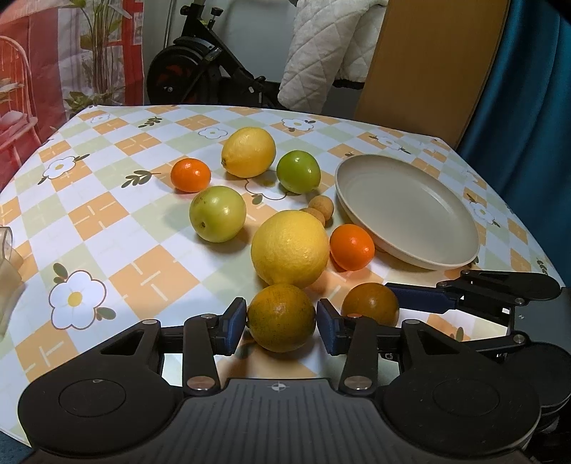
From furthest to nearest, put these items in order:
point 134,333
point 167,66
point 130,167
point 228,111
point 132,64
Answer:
point 167,66 > point 132,64 > point 228,111 > point 130,167 > point 134,333

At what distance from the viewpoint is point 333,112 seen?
1.131 m

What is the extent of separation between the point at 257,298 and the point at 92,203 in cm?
21.4

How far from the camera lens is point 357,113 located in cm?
67.3

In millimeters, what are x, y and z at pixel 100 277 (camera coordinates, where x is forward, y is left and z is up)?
(181, 146, -29)

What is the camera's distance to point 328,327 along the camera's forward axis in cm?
12.1

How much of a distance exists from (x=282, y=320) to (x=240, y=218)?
9.9 cm

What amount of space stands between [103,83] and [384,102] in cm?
94.6

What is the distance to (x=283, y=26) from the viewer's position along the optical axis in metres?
0.990

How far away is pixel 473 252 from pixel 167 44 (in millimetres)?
1652

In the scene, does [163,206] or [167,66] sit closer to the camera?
[163,206]

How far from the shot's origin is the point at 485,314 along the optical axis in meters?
0.133

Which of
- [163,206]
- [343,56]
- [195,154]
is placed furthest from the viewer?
[343,56]

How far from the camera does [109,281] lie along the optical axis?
18.0 centimetres

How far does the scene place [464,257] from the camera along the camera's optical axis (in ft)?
0.785

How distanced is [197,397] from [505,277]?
0.684ft

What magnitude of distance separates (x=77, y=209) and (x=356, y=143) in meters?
0.422

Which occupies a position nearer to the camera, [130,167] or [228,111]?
[130,167]

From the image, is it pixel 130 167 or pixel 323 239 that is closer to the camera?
pixel 323 239

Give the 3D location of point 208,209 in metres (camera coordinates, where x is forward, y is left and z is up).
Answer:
(0.199, 0.055, 0.025)

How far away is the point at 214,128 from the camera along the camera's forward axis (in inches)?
14.95

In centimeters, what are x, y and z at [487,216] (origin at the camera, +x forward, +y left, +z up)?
(35.2, -35.4, 4.4)

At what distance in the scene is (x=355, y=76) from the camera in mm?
733
